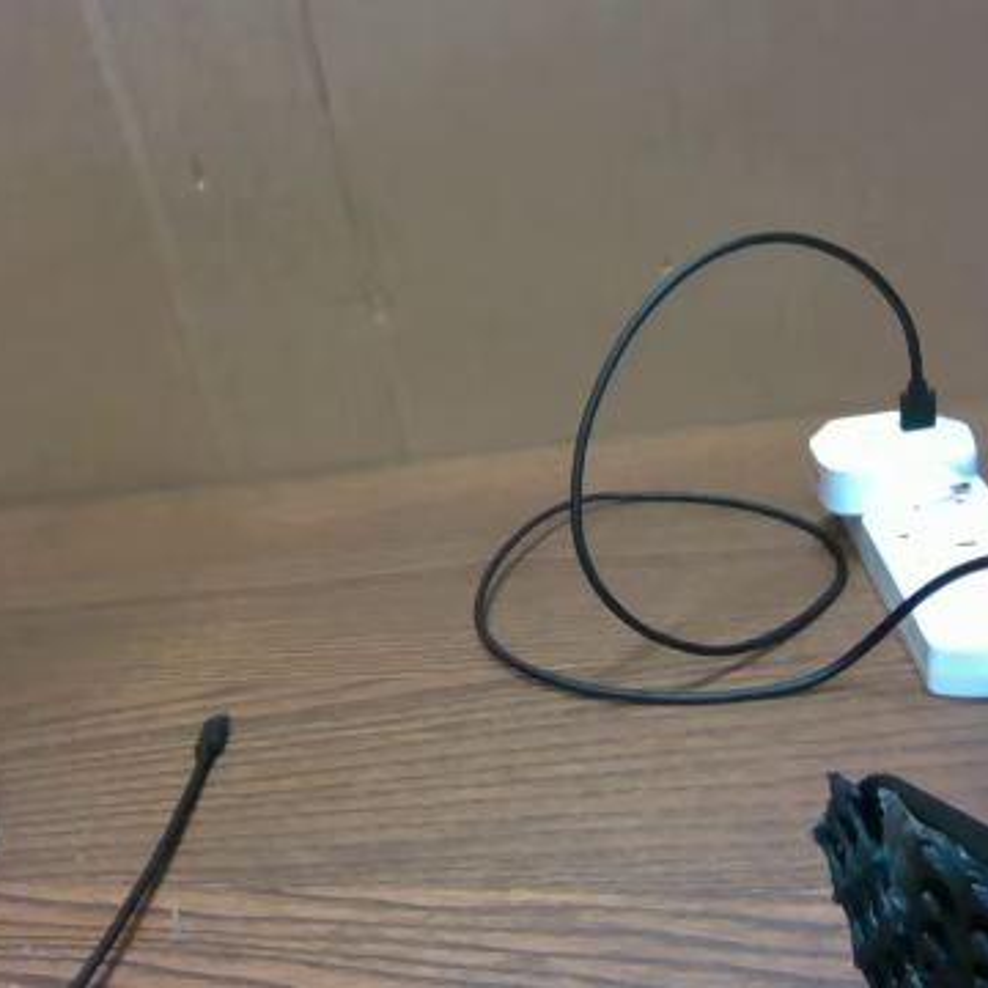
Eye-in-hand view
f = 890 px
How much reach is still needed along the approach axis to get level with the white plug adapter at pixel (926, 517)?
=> 28.8cm
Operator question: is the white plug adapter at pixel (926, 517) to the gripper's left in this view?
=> No
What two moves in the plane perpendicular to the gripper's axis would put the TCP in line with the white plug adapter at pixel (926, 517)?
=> 22.8cm right / 10.6cm down
